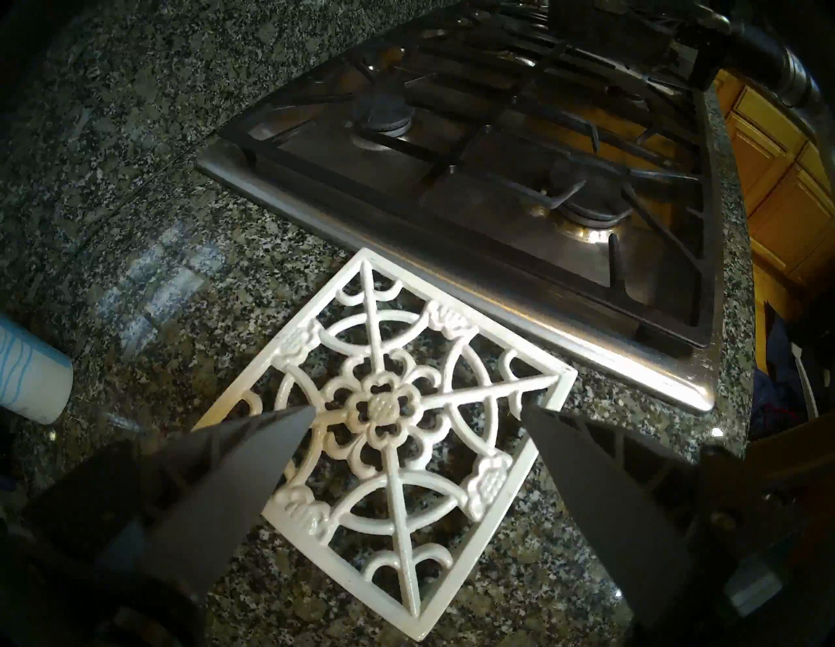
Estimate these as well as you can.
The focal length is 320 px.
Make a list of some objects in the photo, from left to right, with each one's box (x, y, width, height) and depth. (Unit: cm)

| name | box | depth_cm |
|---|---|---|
| white metal trivet | [195, 249, 382, 391] | 19.9 |
| gas cooktop | [198, 3, 524, 408] | 24.7 |

